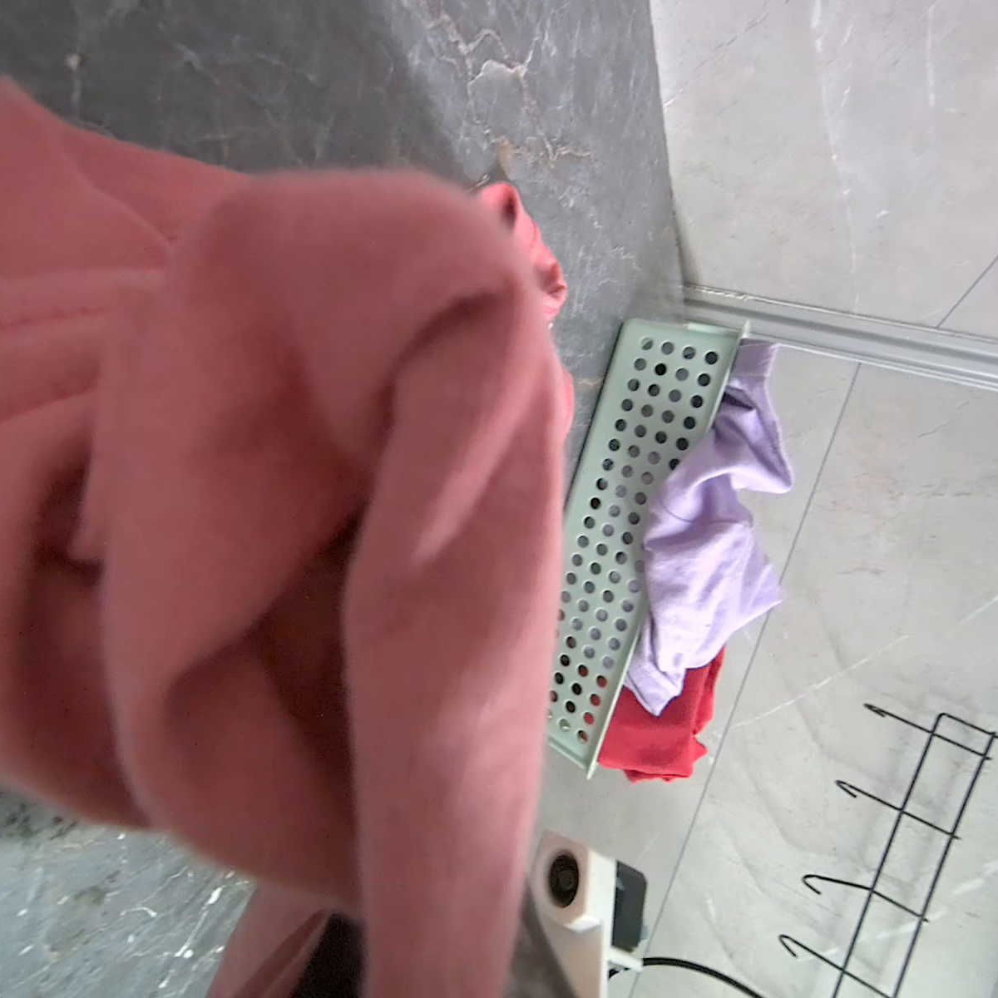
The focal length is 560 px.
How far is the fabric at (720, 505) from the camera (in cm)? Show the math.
Real span ~ 21.9 cm
Opposite edges: (699, 665), (743, 345)
Span in the image = sqrt((743 - 699)**2 + (665 - 345)**2) = 323 px
Depth = focal length * real span / span in the image = 560 * 21.9 / 323 = 38.0 cm
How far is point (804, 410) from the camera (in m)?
0.619
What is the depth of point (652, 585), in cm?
38.6
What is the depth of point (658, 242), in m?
0.439
